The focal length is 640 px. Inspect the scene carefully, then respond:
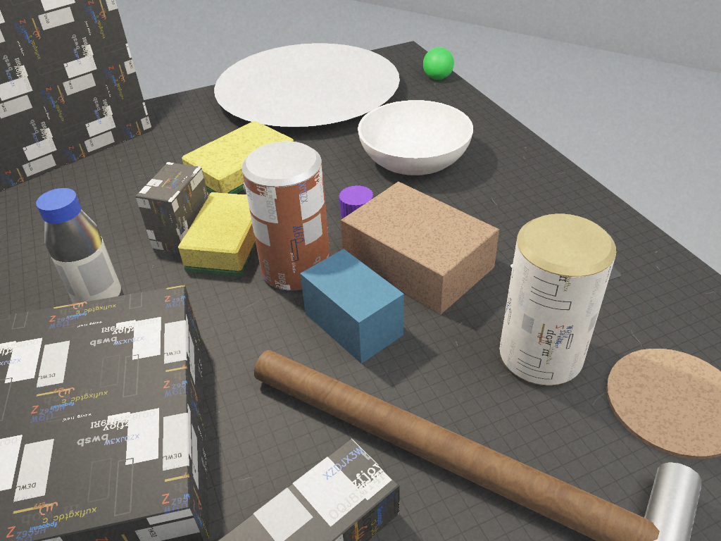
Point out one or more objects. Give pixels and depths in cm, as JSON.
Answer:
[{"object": "bottle", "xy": [77, 248], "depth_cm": 51.7}, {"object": "box", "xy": [420, 245], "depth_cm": 55.9}]

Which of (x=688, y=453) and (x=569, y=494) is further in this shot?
(x=688, y=453)

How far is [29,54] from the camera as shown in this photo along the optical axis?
2.237 ft

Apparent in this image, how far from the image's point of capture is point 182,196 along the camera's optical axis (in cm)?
60.9

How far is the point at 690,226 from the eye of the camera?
211.1 centimetres

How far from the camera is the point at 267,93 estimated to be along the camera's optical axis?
34.64 inches

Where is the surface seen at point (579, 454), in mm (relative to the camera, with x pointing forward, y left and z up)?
(454, -154, -129)

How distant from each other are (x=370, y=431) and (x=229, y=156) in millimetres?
383

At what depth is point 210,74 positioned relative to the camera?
10.212ft

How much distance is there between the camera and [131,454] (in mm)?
396

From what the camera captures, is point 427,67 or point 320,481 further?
point 427,67

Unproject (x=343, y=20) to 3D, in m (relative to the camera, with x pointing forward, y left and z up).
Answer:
(3.562, 0.092, 1.382)

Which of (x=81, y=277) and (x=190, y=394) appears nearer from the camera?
(x=190, y=394)

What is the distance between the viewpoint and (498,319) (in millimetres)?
554

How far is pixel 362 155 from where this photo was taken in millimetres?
760

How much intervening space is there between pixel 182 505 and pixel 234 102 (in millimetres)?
594

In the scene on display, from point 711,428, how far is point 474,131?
45.0 cm

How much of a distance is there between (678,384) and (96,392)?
0.424 m
